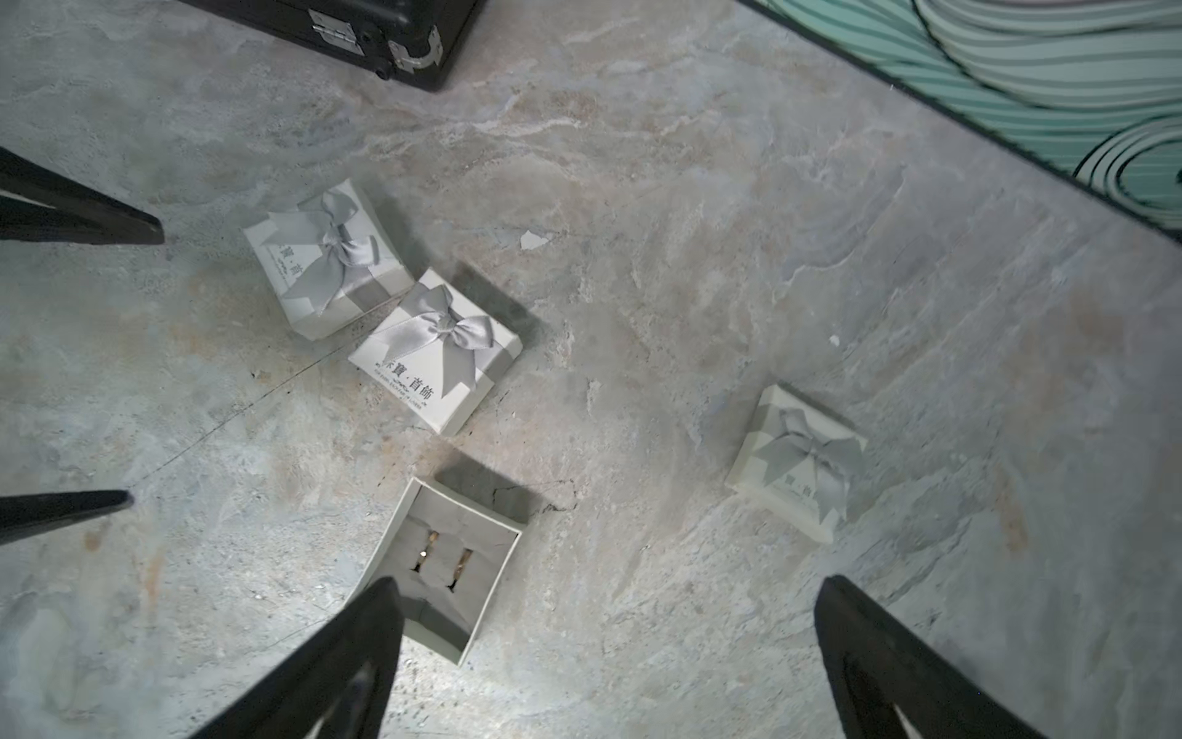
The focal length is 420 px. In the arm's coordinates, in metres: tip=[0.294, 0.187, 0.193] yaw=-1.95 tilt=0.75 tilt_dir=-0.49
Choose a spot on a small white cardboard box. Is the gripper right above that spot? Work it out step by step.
Small white cardboard box: at (285, 260)
Where the gripper would land: (575, 530)
Error right in the image ≈ -0.187 m
Error up in the image ≈ 0.153 m
Image right, in the arm's axes = (cos(yaw), sin(yaw)) = (cos(-1.95), sin(-1.95)) = (-0.370, -0.929)
Image up, in the arm's axes = (-sin(yaw), cos(yaw)) = (0.929, -0.370)
Move = error right × image right + error up × image up = -0.187 × (-0.370, -0.929) + 0.153 × (0.929, -0.370) = (0.211, 0.117) m
Goal = tip + move = (0.294, 0.187) + (0.211, 0.117) = (0.505, 0.304) m
Length of the move = √(0.211² + 0.117²) = 0.241 m
Lined up (within 0.02 m)? 0.241 ≥ 0.02, so no
